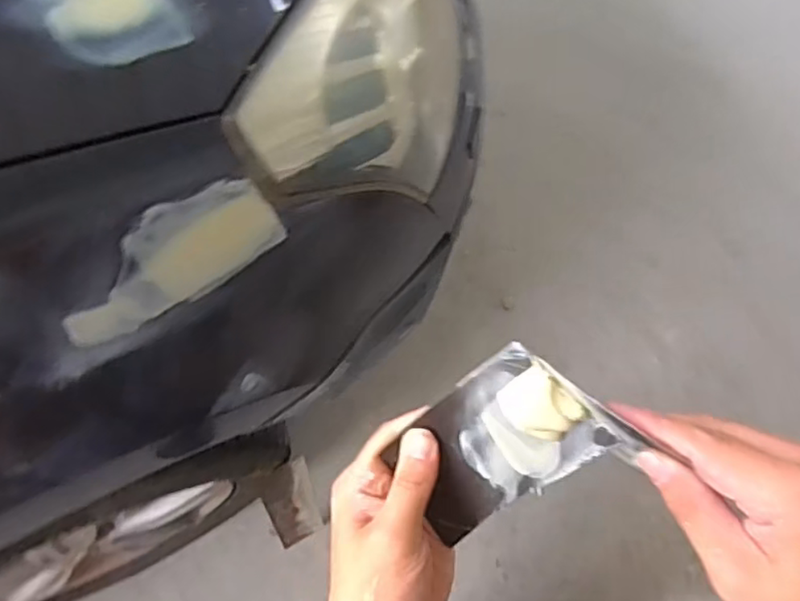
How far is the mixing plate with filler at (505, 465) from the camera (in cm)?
34.4
